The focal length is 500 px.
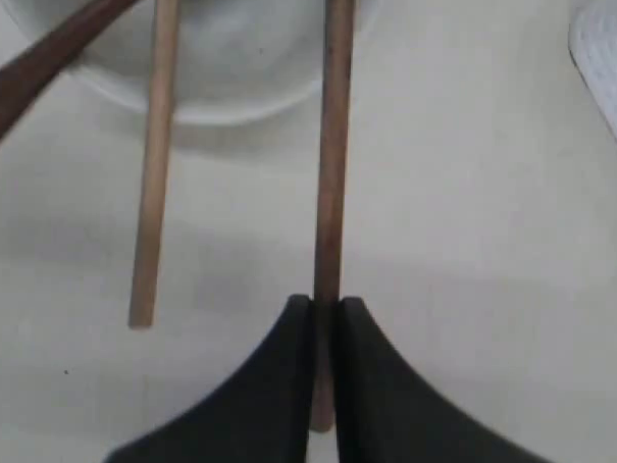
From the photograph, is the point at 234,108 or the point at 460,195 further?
the point at 460,195

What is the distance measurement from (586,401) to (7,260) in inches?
10.68

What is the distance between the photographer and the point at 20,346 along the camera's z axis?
21.3 cm

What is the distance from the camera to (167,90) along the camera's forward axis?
14.8cm

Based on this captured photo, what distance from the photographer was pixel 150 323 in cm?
15.4

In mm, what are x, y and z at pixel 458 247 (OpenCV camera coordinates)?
(68, 7, 230)

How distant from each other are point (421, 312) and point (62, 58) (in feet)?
0.574

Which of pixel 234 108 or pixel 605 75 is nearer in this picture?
pixel 234 108

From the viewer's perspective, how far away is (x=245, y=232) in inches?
8.55

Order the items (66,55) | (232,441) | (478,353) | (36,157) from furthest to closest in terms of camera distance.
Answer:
(478,353) → (36,157) → (66,55) → (232,441)

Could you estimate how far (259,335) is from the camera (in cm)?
22.5

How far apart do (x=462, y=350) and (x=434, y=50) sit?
0.137 metres

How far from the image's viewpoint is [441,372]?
0.239 m

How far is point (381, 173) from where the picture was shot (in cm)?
22.1

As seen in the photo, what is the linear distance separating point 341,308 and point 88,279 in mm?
143

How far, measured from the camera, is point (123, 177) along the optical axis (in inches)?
8.17

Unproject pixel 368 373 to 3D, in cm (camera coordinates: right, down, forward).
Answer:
(1.0, 2.3, 8.2)

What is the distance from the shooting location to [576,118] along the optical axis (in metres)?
0.228

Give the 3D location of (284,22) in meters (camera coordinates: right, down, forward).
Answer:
(-0.010, -0.083, 0.197)

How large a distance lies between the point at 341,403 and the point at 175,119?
10.1 centimetres

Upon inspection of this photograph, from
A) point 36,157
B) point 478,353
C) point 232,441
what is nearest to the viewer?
point 232,441

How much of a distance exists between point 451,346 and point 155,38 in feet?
0.595
